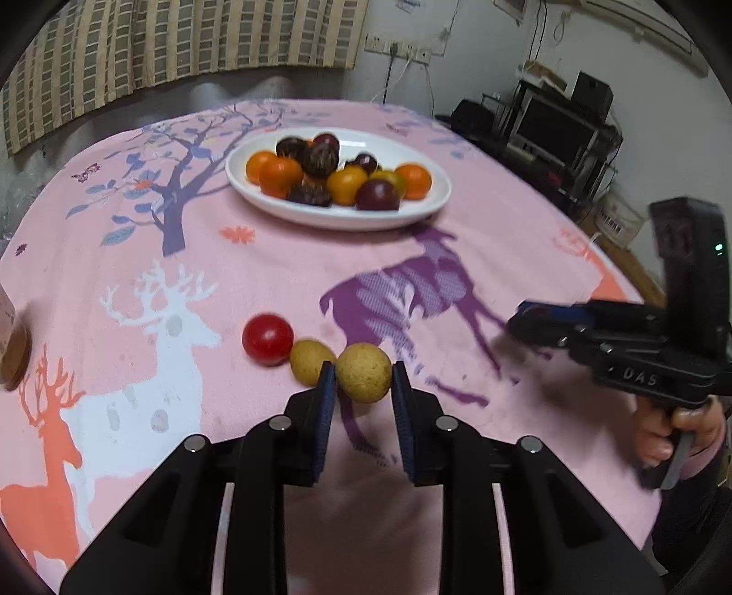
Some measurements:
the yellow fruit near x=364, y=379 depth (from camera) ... 110 millimetres
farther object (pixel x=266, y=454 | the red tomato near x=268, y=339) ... The red tomato near x=268, y=339
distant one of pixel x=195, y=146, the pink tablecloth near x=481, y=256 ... Pixel x=195, y=146
